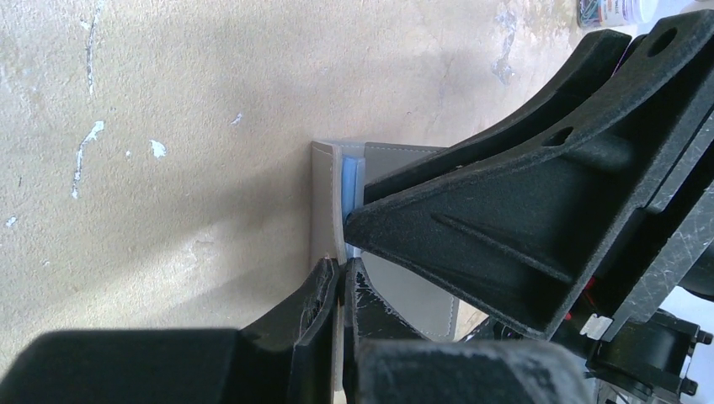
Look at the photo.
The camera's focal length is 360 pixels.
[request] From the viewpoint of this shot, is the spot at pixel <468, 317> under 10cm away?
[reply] no
